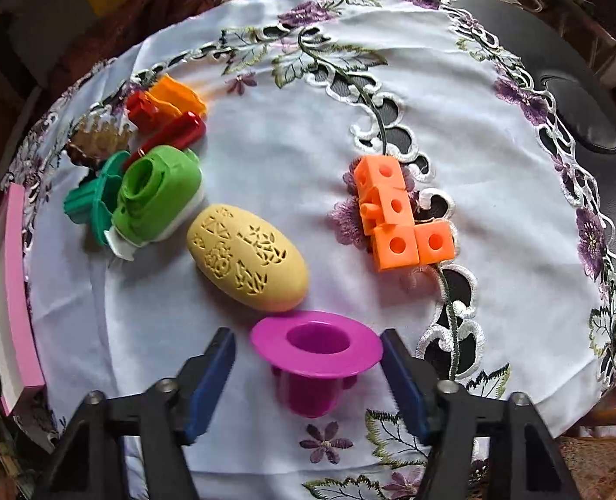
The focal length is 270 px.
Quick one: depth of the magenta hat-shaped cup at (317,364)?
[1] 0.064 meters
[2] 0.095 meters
[2] 0.095 meters
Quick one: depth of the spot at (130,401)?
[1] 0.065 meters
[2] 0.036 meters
[1] 0.065 meters
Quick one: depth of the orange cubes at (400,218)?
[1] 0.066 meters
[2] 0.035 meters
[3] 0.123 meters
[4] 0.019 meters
[3] 0.123 meters
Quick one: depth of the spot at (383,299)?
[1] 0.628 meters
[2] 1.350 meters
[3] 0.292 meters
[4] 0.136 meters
[4] 0.136 meters
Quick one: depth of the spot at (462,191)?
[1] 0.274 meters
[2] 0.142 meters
[2] 0.142 meters
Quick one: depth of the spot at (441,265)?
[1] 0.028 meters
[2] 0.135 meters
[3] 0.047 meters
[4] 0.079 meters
[2] 0.135 meters
